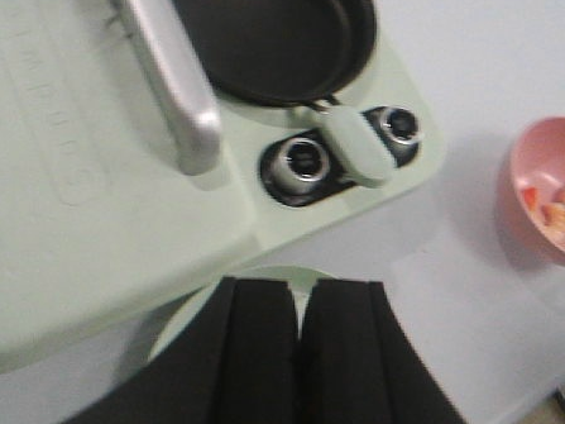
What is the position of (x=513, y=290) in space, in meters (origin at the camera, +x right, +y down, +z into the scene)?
(0.192, 0.065, 0.514)

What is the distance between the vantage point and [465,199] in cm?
53.5

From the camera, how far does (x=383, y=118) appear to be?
438 mm

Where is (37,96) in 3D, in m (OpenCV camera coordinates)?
(-0.129, -0.061, 0.332)

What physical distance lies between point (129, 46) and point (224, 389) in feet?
0.991

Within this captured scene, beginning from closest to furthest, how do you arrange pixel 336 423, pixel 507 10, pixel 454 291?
pixel 336 423 < pixel 454 291 < pixel 507 10

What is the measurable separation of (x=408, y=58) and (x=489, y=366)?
28.4 cm

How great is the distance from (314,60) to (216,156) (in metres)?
0.161

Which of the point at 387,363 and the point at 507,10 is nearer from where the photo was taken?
the point at 387,363

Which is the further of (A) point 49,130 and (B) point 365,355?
(A) point 49,130

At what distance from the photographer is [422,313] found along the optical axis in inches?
18.86

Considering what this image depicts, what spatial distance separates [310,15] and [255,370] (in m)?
0.433

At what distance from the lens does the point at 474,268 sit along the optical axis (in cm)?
51.0

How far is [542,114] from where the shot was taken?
1.983 ft

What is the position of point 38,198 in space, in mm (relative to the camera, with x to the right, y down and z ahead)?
(-122, -7, 317)

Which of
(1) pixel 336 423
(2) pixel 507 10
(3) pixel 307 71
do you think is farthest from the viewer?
(2) pixel 507 10

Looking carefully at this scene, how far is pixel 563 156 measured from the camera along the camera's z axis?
55.0 cm

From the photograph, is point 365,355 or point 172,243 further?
point 172,243

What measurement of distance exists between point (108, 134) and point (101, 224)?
1.95 inches

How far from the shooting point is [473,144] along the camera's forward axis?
0.562 metres

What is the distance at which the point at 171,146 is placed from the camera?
0.341 metres

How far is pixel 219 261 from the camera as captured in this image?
1.152 ft

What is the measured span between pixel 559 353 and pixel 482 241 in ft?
0.350
